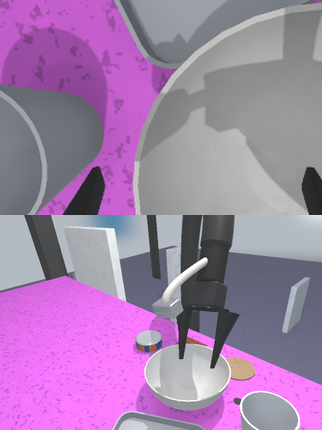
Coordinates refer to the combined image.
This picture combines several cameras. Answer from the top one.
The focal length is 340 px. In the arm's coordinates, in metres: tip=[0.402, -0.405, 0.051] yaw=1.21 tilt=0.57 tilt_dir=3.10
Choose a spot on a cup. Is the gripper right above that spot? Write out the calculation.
Cup: pixel (0, 151)
Where the gripper would land: (235, 122)
Error right in the image ≈ -0.171 m
Error up in the image ≈ -0.023 m
Image right, in the arm's axes = (cos(yaw), sin(yaw)) = (cos(1.21), sin(1.21)) = (0.353, 0.936)
Image up, in the arm's axes = (-sin(yaw), cos(yaw)) = (-0.936, 0.353)
Move = error right * image right + error up * image up = -0.171 * (0.353, 0.936) + (-0.023) * (-0.936, 0.353) = (-0.039, -0.168) m
Target = tip + move = (0.402, -0.405) + (-0.039, -0.168) = (0.363, -0.573) m
Length of the move = sqrt((-0.039)^2 + (-0.168)^2) = 0.172 m
Lined up (within 0.02 m)? 0.172 >= 0.02, so no
